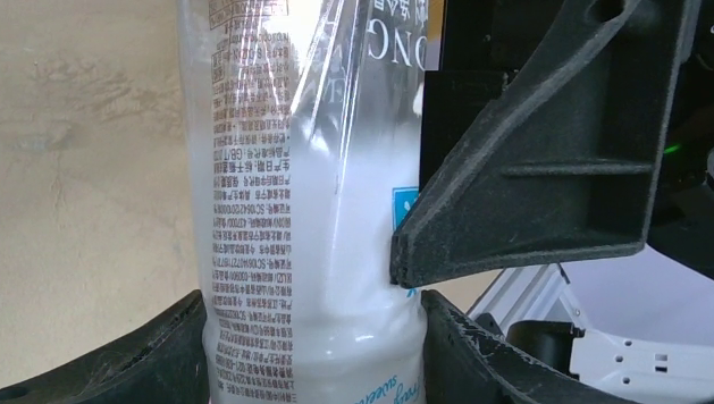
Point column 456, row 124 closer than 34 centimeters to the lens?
Yes
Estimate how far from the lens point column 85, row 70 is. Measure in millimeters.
Roughly 407 millimeters from the viewpoint.
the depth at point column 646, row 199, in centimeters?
It's about 13.1 centimeters away.
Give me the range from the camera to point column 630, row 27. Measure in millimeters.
Approximately 127 millimeters.
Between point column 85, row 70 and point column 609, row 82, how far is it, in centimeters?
Close to 41.1 centimeters.
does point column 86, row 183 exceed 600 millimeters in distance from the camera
No
